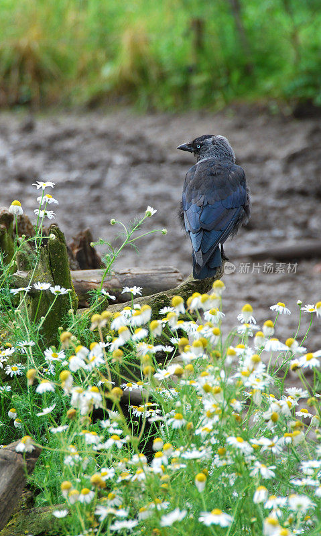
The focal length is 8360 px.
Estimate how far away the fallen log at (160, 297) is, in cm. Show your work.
Edges: (105, 309), (225, 266)
Physical size ~ 9.4 cm
Apparent size = sqrt((225 - 105)**2 + (309 - 266)**2) = 127 px
Distance from the camera = focal length * physical size / apparent size = 8360 * 9.4 / 127 = 618.8 cm
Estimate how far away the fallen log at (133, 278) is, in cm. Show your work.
Edges: (74, 289), (181, 275)
Physical size ~ 8.1 cm
Apparent size = sqrt((181 - 74)**2 + (289 - 275)**2) = 108 px
Distance from the camera = focal length * physical size / apparent size = 8360 * 8.1 / 108 = 627.0 cm
